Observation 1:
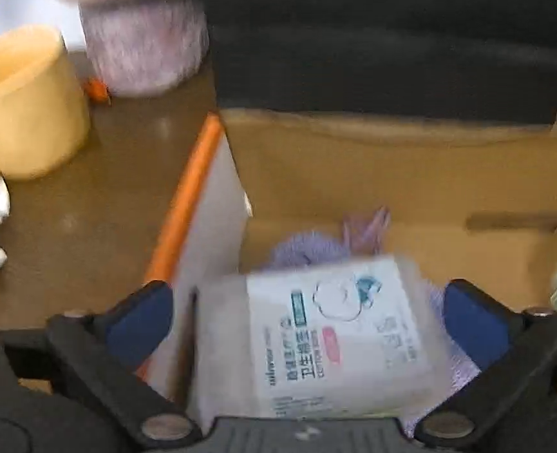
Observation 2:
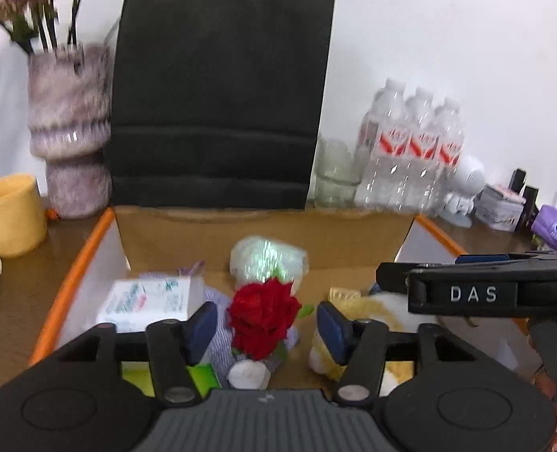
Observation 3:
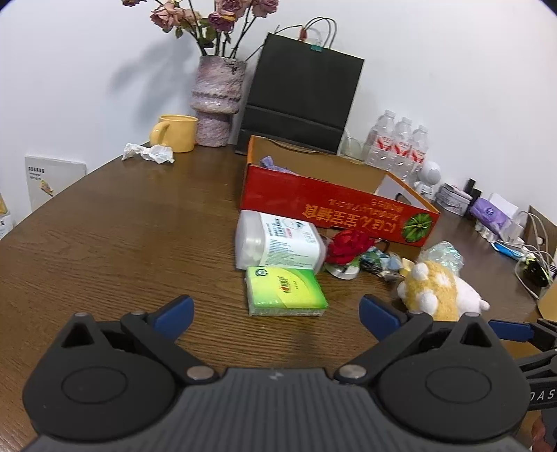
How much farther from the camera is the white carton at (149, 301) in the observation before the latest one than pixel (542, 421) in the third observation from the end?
10.6 cm
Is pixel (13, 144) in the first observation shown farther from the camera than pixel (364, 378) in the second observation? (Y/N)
Y
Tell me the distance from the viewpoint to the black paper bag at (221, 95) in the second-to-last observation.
31.7 cm
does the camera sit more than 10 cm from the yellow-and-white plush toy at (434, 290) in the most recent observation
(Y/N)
Y
